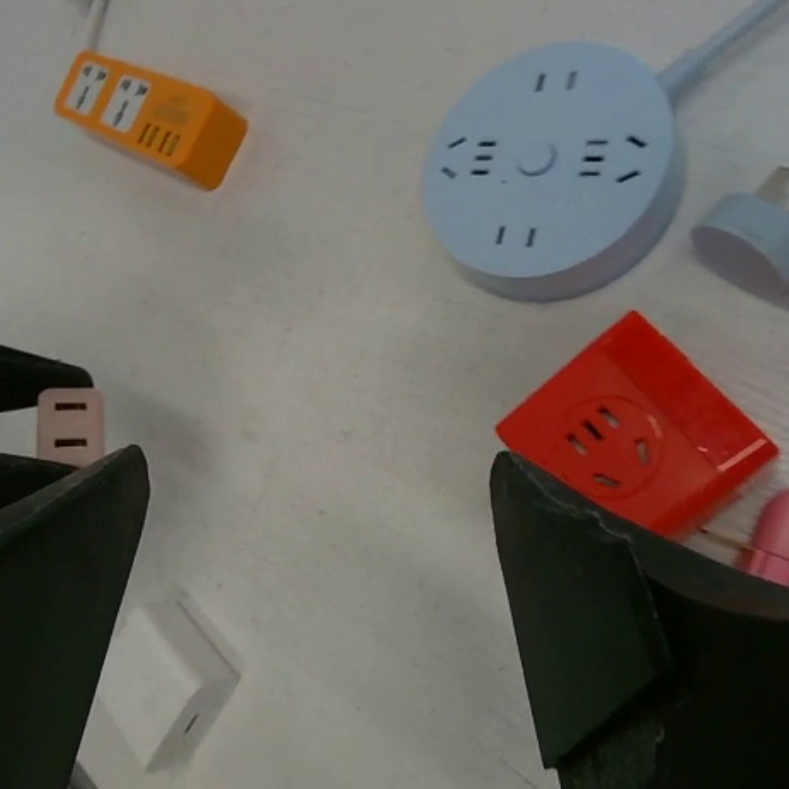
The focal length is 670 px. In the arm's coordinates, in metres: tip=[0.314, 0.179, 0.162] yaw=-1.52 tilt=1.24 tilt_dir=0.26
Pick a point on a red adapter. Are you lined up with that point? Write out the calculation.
Red adapter: at (631, 426)
Where the gripper would land, going straight down: (519, 521)
Gap right in the image ≈ 0.054 m
Gap up in the image ≈ 0.020 m
Image right, in the arm's axes = (cos(yaw), sin(yaw)) = (cos(-1.52), sin(-1.52)) = (0.051, -0.999)
Image up, in the arm's axes = (-sin(yaw), cos(yaw)) = (0.999, 0.051)
Move = gap right * image right + gap up * image up = 0.054 * (0.051, -0.999) + 0.020 * (0.999, 0.051) = (0.023, -0.053) m
Goal = tip + move = (0.314, 0.179) + (0.023, -0.053) = (0.337, 0.126) m
Length of the move = sqrt(0.023^2 + (-0.053)^2) = 0.058 m
Lined up (within 0.02 m)? 0.058 >= 0.02, so no
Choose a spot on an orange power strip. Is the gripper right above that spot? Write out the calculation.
Orange power strip: at (166, 120)
Where the gripper would land, going straight down: (519, 521)
Gap right in the image ≈ -0.181 m
Gap up in the image ≈ 0.238 m
Image right, in the arm's axes = (cos(yaw), sin(yaw)) = (cos(-1.52), sin(-1.52)) = (0.051, -0.999)
Image up, in the arm's axes = (-sin(yaw), cos(yaw)) = (0.999, 0.051)
Move = gap right * image right + gap up * image up = -0.181 * (0.051, -0.999) + 0.238 * (0.999, 0.051) = (0.229, 0.193) m
Goal = tip + move = (0.314, 0.179) + (0.229, 0.193) = (0.543, 0.372) m
Length of the move = sqrt(0.229^2 + 0.193^2) = 0.299 m
Lined up (within 0.02 m)? 0.299 >= 0.02, so no
